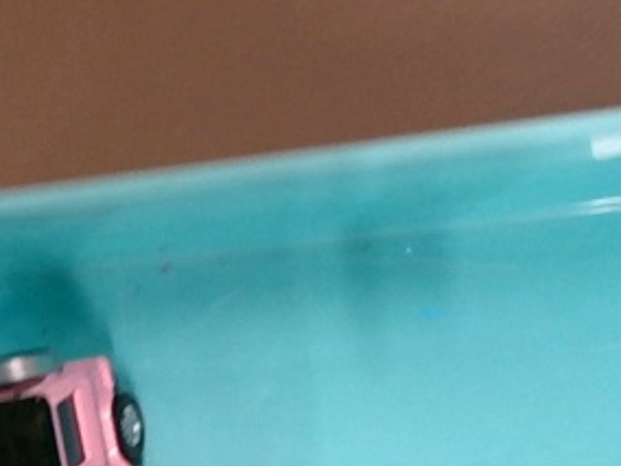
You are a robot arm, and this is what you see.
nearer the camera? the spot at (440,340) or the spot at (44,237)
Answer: spot at (44,237)
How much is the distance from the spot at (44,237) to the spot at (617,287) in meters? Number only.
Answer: 0.166
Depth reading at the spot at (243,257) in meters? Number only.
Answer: 0.272
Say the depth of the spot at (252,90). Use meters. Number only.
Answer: 0.275
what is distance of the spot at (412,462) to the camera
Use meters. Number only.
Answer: 0.261
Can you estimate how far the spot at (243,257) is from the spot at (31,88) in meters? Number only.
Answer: 0.090
